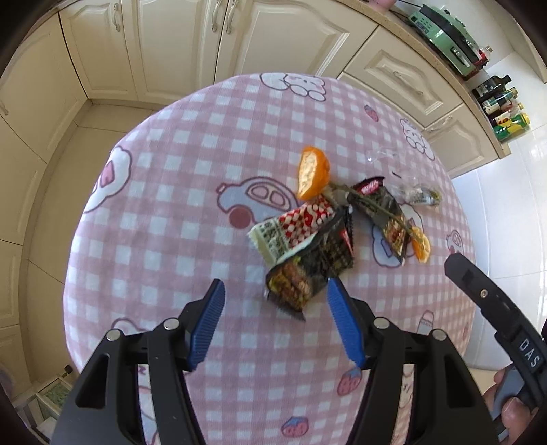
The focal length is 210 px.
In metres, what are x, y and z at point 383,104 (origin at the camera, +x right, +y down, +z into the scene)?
(0.158, -0.180, 0.238)

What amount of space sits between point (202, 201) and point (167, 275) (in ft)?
0.187

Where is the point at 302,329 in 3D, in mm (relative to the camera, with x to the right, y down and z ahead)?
(20, 76, 145)

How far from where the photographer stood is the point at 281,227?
0.149 meters

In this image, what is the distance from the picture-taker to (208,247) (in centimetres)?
13.7

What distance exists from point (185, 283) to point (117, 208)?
76mm

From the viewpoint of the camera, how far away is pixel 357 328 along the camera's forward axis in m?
0.071

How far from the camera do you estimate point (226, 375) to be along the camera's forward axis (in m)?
0.122

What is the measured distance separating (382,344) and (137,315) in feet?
0.471

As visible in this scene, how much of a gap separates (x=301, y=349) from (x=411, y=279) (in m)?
0.142

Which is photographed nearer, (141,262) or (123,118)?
(141,262)

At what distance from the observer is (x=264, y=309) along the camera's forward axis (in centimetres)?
14.0

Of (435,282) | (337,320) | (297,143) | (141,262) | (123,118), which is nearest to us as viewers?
(337,320)

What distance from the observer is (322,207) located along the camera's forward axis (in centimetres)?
15.5

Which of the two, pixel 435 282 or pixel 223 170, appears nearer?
pixel 223 170

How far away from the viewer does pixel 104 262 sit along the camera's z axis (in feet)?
0.364

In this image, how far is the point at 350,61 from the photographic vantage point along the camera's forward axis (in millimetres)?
462

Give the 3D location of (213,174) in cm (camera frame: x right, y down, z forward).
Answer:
(-4.6, -4.0, 14.7)

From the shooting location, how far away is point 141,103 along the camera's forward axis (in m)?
0.767

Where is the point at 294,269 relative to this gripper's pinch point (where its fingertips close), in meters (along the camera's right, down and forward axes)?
(0.013, -0.008, 0.004)

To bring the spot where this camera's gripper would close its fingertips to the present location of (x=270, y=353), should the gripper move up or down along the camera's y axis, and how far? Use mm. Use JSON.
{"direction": "down", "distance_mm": 57}

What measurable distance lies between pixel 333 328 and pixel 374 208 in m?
0.110

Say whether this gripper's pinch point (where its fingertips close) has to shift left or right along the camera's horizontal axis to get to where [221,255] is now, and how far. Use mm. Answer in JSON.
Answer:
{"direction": "left", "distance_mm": 37}

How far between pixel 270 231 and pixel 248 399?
132 mm

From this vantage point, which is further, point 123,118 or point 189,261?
point 123,118

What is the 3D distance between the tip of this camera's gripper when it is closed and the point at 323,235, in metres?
0.048

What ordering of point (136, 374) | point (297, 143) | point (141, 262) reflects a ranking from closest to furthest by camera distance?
point (136, 374) → point (141, 262) → point (297, 143)
